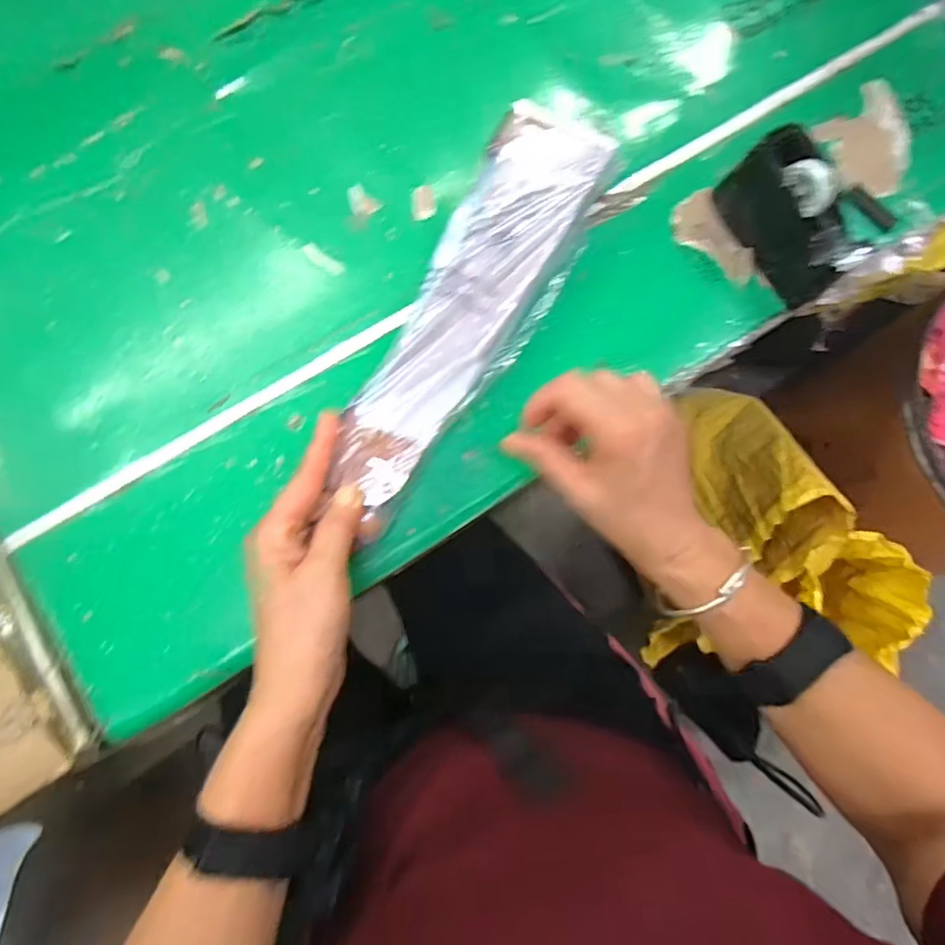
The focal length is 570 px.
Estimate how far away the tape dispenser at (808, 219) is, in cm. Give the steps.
Edges: (738, 163), (840, 275)
Real span ≈ 11.3 cm
Span in pixels = √((840 - 738)² + (275 - 163)²) = 151 px
Distance = focal length · real span / span in pixels = 570 · 11.3 / 151 = 42.7 cm
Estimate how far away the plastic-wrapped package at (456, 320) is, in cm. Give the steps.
Edges: (590, 125), (366, 536)
Real span ≈ 32.7 cm
Span in pixels = √((590 - 366)² + (536 - 125)²) = 468 px
Distance = focal length · real span / span in pixels = 570 · 32.7 / 468 = 39.8 cm
